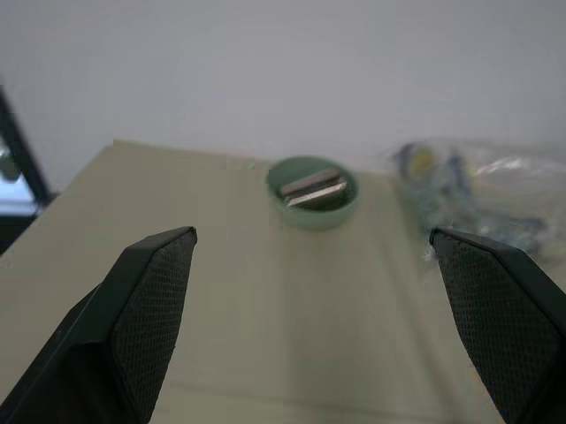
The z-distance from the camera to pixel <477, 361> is 8.0 cm.
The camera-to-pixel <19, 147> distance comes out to 68.4 cm.
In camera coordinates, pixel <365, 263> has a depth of 44.7 cm.
